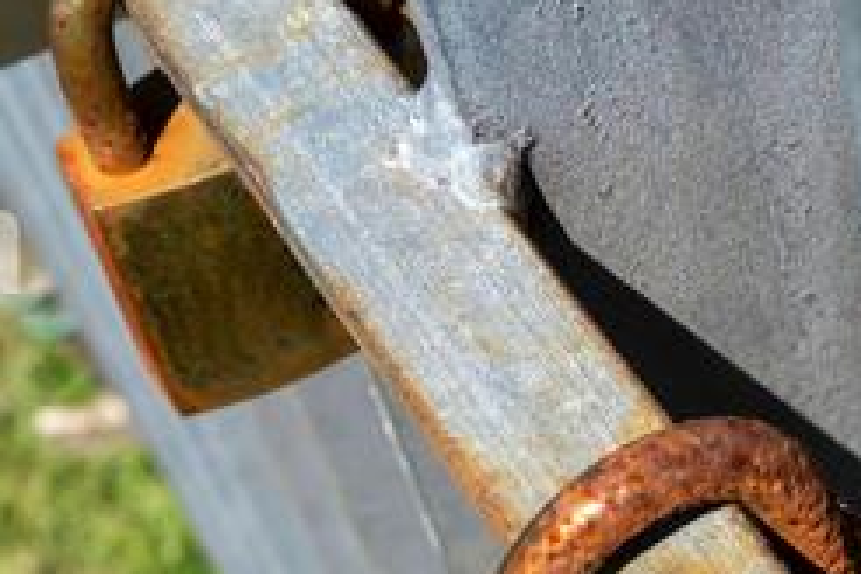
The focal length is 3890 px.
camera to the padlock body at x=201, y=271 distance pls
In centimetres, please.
The padlock body at x=201, y=271 has a depth from the camera of 51.9 cm.
